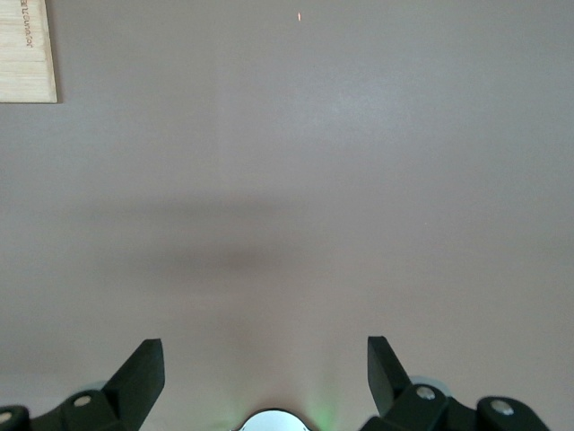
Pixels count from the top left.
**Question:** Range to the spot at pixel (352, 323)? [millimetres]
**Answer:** 671 millimetres

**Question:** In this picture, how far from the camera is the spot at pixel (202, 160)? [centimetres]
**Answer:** 61.1 centimetres

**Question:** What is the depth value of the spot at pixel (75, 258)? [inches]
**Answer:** 25.6 inches

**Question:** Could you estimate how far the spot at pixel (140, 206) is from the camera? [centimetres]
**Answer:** 62.9 centimetres

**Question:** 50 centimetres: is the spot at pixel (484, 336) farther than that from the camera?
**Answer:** yep

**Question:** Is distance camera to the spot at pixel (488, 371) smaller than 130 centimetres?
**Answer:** yep

